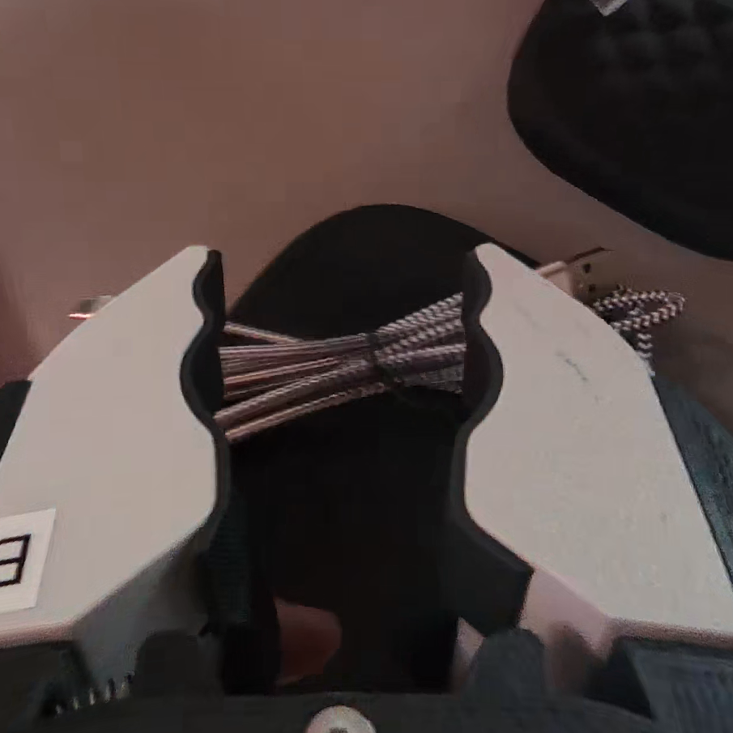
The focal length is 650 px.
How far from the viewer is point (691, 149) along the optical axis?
20.6cm

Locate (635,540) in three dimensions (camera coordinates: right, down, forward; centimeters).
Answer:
(2.8, 1.8, 7.2)

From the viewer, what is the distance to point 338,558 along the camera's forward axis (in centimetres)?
17.6

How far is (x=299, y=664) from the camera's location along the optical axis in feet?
0.558

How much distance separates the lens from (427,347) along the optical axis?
172 mm

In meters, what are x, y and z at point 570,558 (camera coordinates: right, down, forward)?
(0.021, 0.019, 0.071)

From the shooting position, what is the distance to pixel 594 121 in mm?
210

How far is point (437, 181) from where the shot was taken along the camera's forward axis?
225 mm

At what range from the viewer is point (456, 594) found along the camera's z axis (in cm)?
8.0

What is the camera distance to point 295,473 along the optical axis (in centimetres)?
18.2

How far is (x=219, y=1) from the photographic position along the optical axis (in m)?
0.250
